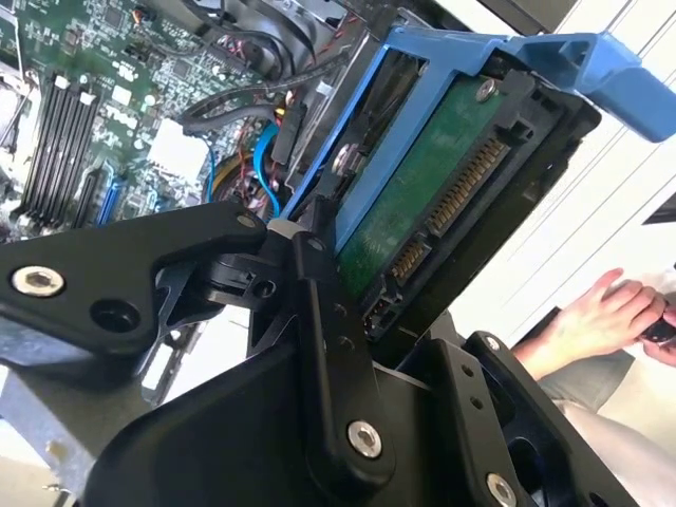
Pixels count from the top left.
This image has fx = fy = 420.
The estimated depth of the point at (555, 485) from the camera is 9 cm.
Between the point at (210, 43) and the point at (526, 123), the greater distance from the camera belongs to the point at (210, 43).
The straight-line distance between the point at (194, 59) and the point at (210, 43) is 2 cm.
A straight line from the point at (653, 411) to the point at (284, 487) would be 149 cm long.
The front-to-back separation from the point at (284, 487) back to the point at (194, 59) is 28 cm.
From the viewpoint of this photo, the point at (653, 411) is 117 cm away.
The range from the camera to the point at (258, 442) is 6 cm.
